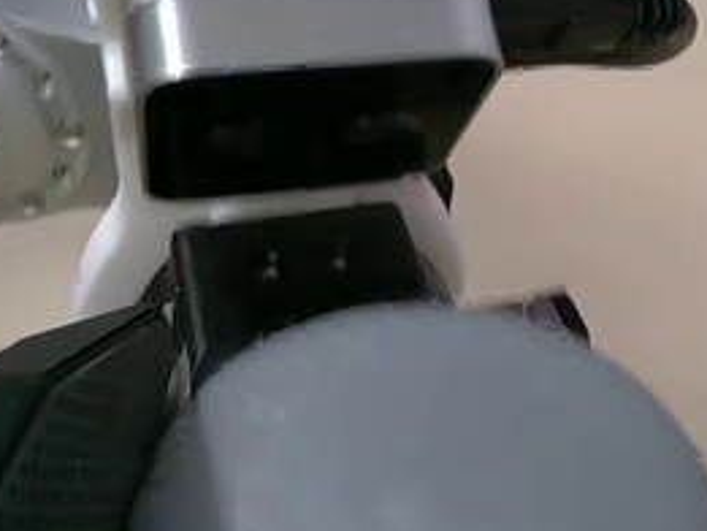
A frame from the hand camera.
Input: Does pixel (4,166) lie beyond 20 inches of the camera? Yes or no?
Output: no
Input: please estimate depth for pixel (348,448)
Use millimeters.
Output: 89 millimeters, roughly.
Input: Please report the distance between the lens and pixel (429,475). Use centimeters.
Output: Maybe 8.7 centimeters.
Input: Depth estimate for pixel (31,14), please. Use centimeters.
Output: 21.3 centimeters from the camera.
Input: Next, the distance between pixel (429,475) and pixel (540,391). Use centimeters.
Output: They're about 1.4 centimeters apart.
